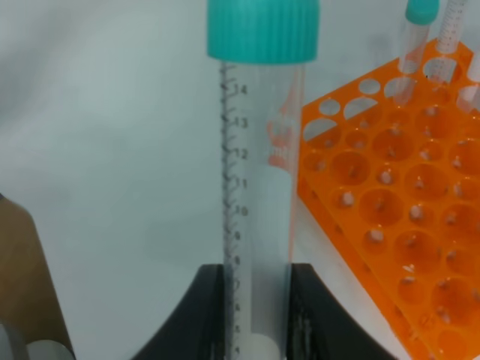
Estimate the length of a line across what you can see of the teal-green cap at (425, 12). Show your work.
Physical span ≈ 2.1 cm
Edge pixels: (406, 12), (438, 12)
Span in pixels = 438 - 406 = 32 px
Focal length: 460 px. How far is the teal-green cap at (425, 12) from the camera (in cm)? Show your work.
Depth = focal length * physical span / span in pixels = 460 * 2.1 / 32 = 30.2 cm
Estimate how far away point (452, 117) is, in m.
0.355
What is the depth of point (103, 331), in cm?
10.4
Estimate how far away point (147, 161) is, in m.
0.418
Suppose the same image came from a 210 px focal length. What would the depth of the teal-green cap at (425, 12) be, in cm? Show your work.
Depth = focal length * physical span / span in pixels = 210 * 2.1 / 32 = 13.8 cm
